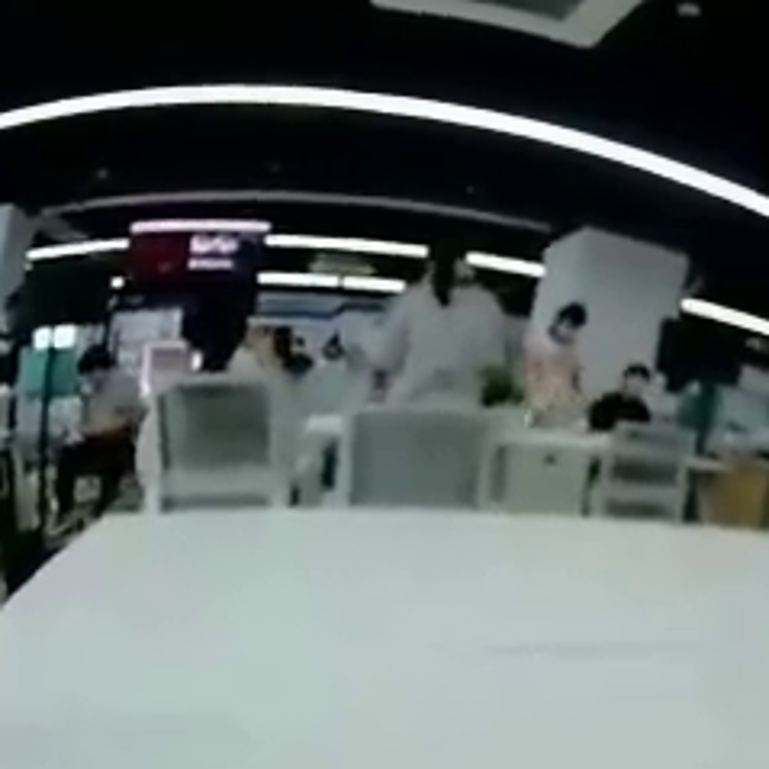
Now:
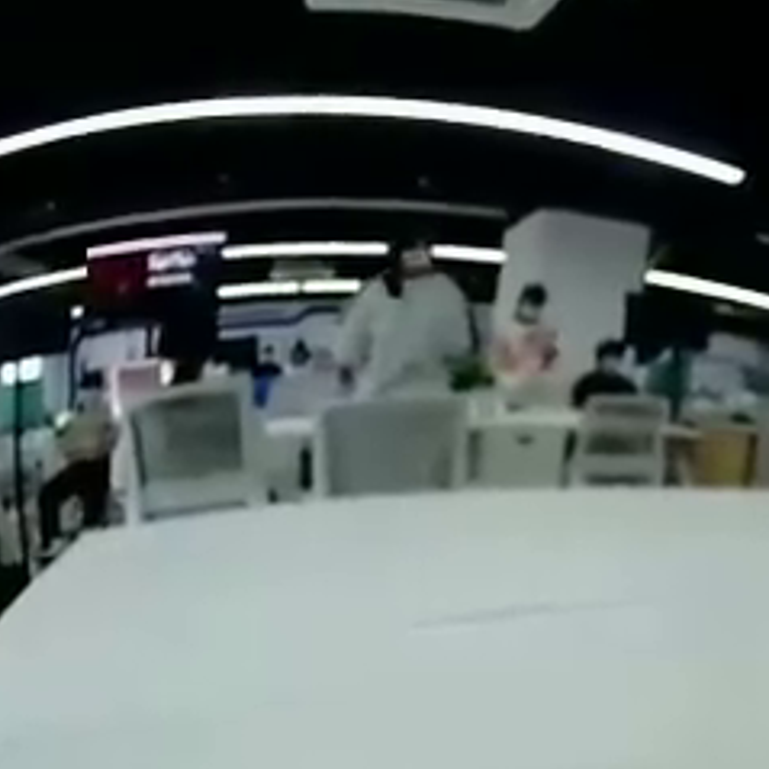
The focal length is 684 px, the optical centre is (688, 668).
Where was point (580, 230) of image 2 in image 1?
[620, 251]
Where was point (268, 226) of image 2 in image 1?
[313, 219]
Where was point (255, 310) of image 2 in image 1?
[294, 300]
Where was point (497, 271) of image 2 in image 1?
[534, 285]
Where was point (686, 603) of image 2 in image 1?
[703, 652]
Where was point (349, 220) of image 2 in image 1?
[393, 220]
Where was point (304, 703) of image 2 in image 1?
[319, 724]
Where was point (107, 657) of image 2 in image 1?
[122, 652]
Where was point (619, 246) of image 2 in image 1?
[657, 271]
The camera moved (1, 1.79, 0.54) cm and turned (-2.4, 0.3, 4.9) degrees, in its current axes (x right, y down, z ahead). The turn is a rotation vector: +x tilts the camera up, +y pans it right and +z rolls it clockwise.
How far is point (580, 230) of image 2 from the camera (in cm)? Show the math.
Same point in image 1: (620, 251)
Lens distortion: too large to triangulate
Depth by eye ~ 430.3 cm
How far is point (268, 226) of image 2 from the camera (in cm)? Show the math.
Same point in image 1: (313, 219)
Lens distortion: too large to triangulate
Depth by eye ~ 349.5 cm
